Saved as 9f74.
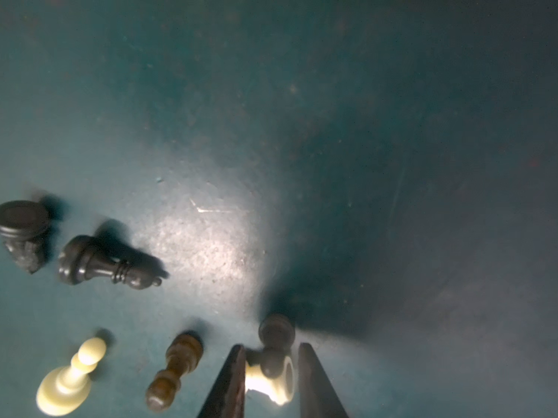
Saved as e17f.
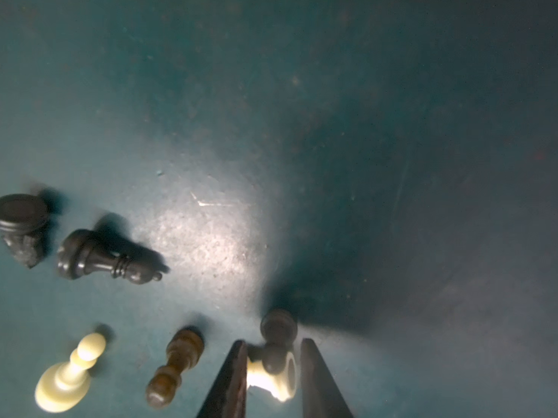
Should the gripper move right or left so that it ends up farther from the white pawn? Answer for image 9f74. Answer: right
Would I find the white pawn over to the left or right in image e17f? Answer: left
